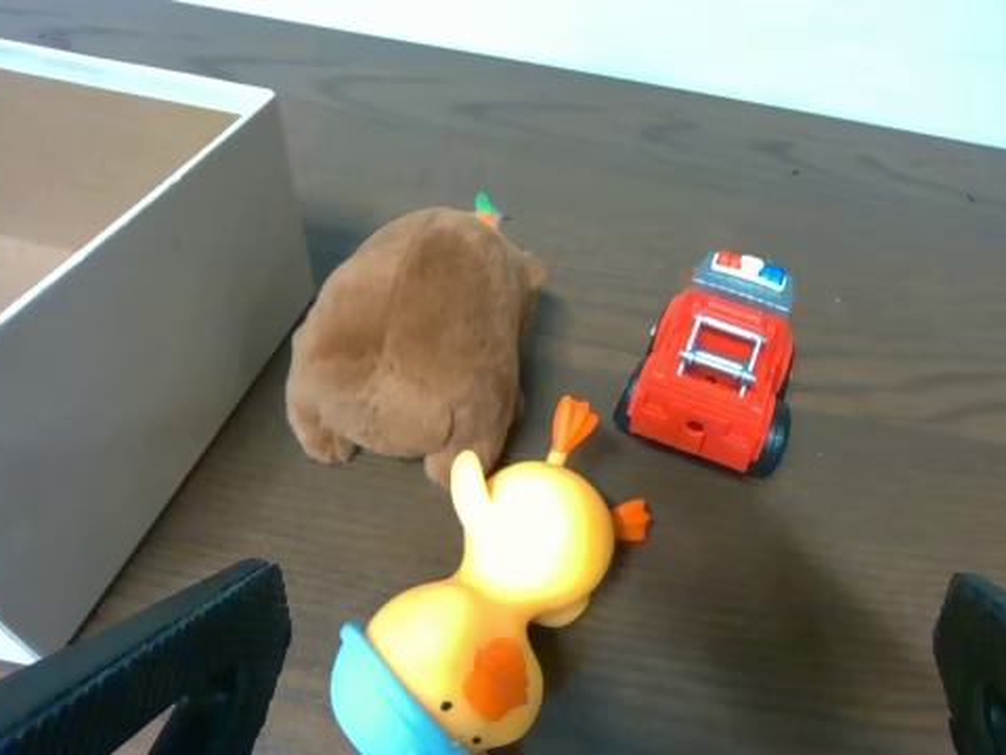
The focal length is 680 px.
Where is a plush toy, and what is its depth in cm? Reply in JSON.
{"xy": [405, 344], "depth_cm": 23.0}
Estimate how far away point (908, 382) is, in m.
0.347
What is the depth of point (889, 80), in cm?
54.9
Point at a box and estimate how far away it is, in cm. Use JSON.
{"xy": [126, 286], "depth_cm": 20.4}
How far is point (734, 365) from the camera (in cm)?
25.6
